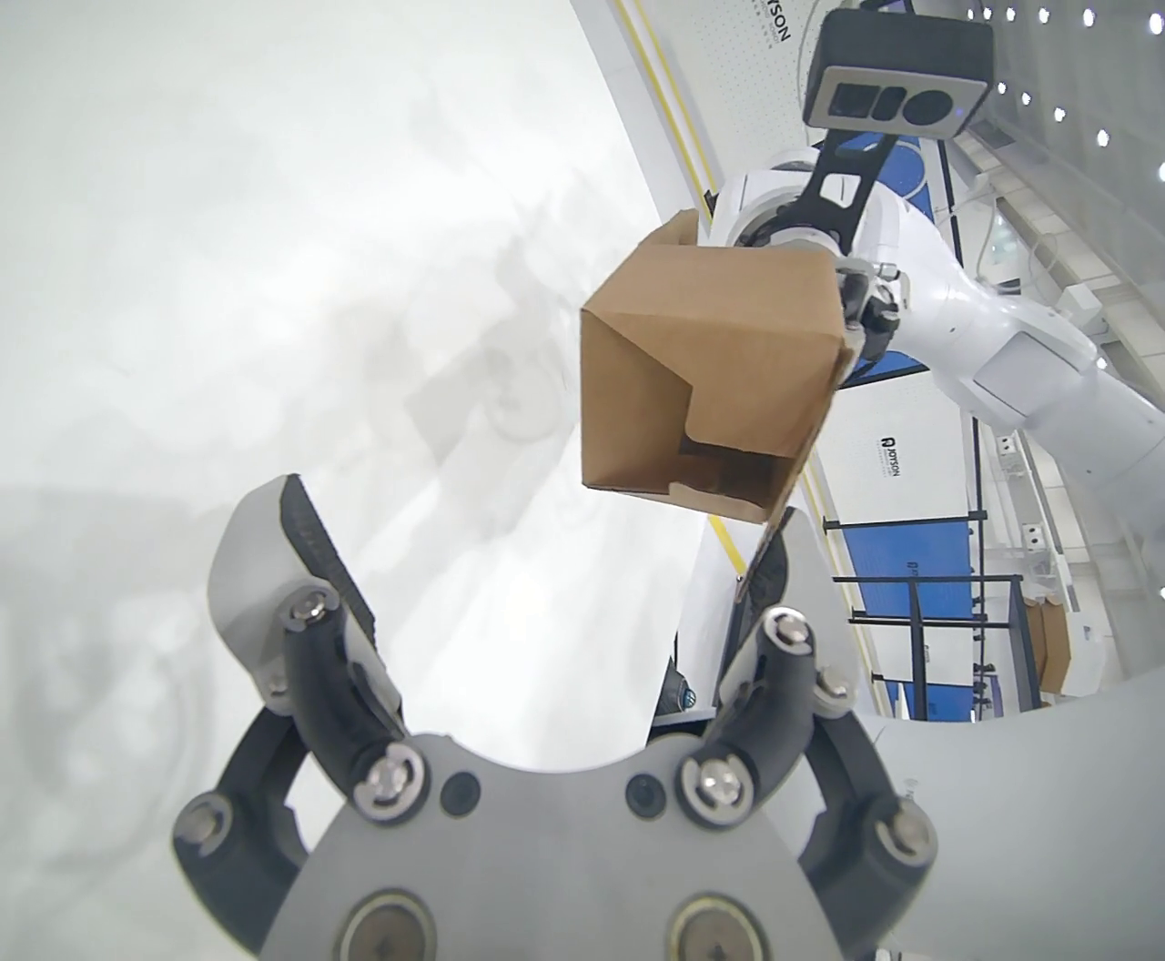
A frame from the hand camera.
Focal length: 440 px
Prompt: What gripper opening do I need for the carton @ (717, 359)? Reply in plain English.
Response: Close to 8.1 centimeters.

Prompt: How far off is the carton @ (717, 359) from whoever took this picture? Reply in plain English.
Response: Maybe 13.3 centimeters.

